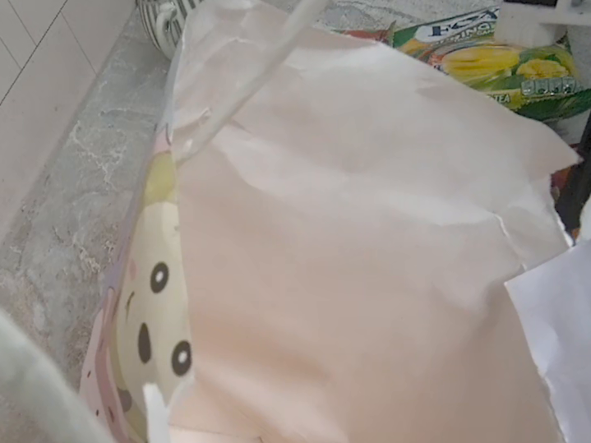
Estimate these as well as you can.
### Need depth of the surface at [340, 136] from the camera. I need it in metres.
I'd say 0.250 metres.

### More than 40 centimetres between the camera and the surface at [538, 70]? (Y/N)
Y

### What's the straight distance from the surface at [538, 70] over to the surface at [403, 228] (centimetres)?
roughly 29.8 centimetres

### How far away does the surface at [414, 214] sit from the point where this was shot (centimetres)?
It's roughly 25.0 centimetres from the lens.

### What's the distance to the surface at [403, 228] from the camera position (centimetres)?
Roughly 25.1 centimetres.

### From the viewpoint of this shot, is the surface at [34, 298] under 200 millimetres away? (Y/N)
N

